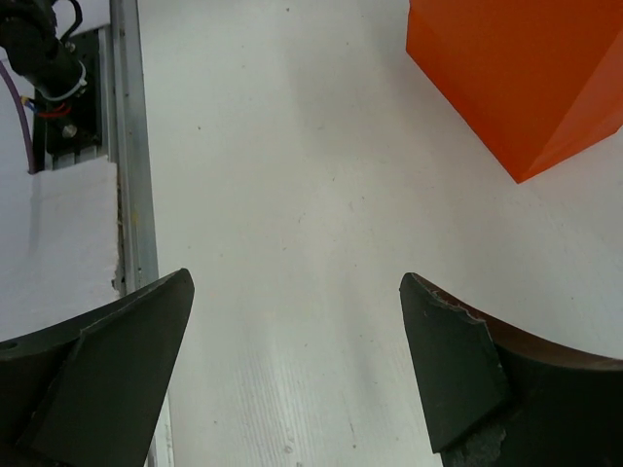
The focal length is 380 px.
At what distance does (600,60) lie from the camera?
8.93 inches

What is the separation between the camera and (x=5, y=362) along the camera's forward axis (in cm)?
6.0

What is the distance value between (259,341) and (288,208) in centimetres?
13.6

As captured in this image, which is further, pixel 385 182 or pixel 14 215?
pixel 14 215

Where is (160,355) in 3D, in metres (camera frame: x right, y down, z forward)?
(-0.048, 0.036, 0.119)

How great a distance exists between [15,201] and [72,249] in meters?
0.124

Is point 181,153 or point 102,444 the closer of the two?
point 102,444

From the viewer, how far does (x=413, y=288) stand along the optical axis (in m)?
0.135

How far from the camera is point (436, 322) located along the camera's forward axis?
0.361 feet

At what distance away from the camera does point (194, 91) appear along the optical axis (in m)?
0.475

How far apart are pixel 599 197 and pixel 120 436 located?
1.352ft

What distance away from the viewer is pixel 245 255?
38.3 cm

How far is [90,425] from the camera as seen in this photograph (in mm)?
82

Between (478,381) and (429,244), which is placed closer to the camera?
(478,381)

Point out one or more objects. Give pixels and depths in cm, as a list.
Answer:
- bag [526,78]: 28.7 cm
- metal rail [131,146]: 47.2 cm

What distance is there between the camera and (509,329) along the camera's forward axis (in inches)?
3.58

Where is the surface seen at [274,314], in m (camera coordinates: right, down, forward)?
(-0.034, 0.071, 0.357)

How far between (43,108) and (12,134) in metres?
0.066
